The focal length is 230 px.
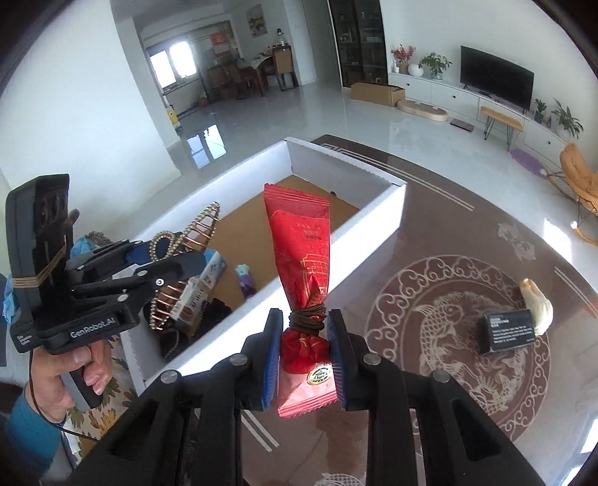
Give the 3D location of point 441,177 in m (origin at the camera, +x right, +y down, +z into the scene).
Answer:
(0.347, -0.197, 0.475)

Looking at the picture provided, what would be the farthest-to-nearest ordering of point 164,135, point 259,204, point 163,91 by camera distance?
point 163,91
point 164,135
point 259,204

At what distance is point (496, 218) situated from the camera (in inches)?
14.66

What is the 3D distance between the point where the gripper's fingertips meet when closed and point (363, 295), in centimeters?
22.7

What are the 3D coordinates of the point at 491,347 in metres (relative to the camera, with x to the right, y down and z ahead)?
(0.259, 0.124, 0.217)

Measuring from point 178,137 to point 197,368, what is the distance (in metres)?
3.578

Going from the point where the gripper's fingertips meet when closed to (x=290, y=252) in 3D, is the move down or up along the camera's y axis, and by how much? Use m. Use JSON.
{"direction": "up", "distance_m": 0.038}

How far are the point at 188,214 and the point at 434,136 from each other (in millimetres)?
2175

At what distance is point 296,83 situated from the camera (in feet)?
11.321

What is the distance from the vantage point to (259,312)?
9.92 inches

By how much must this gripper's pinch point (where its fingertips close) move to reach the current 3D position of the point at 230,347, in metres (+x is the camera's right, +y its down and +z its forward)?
(-0.088, 0.073, 0.122)

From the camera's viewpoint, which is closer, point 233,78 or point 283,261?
point 283,261

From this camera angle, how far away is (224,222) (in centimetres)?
49.8

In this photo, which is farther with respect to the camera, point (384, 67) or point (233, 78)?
point (233, 78)

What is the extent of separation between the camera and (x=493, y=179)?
4.018 ft

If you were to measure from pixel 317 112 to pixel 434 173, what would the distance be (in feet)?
7.914

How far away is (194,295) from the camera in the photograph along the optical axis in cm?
34.7

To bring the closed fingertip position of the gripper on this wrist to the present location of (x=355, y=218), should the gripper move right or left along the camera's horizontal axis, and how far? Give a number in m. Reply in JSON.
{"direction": "right", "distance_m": 0.068}

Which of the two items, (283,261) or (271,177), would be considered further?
(271,177)

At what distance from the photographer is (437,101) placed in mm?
1889

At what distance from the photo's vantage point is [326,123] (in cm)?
209.7

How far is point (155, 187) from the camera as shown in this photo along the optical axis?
180.8cm

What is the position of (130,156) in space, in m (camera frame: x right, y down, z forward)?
(-1.499, -0.873, 1.443)

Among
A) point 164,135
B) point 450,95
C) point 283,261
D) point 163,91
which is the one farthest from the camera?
point 163,91

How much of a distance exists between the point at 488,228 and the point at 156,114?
3.553 meters

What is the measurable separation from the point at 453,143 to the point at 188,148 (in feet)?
9.836

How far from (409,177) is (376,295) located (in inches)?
13.00
